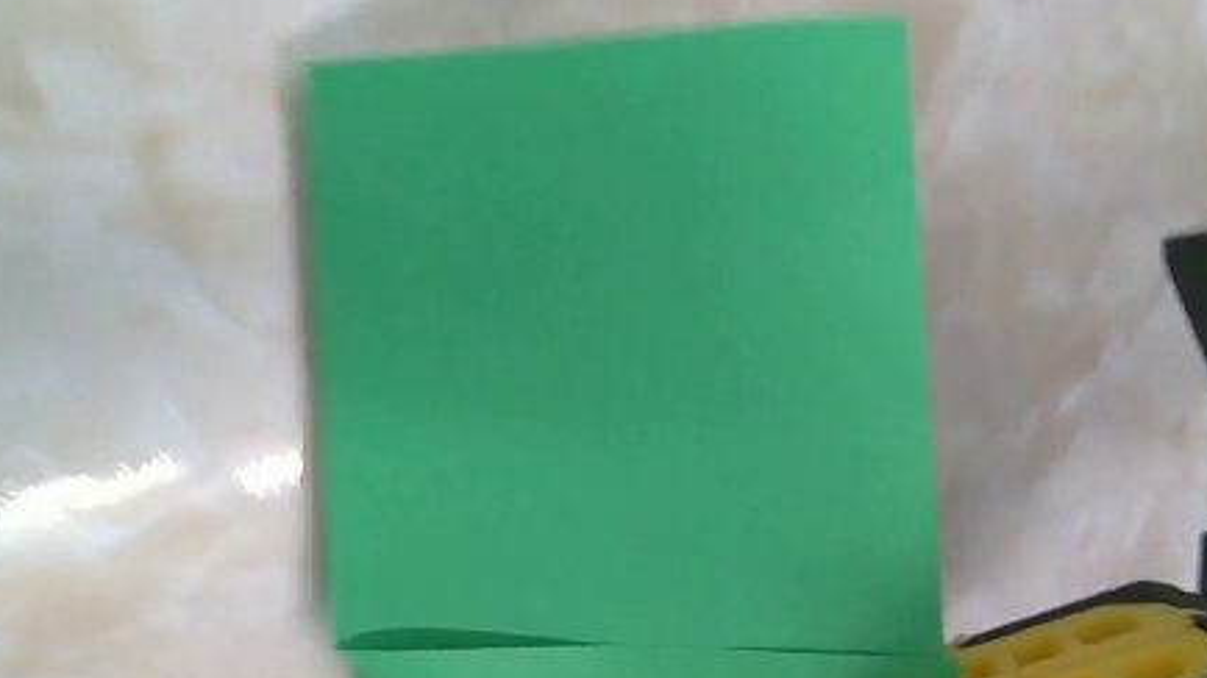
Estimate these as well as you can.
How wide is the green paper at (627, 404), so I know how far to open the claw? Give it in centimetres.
I'd say 9.3 centimetres.
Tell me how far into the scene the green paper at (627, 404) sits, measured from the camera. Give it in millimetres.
Roughly 161 millimetres.
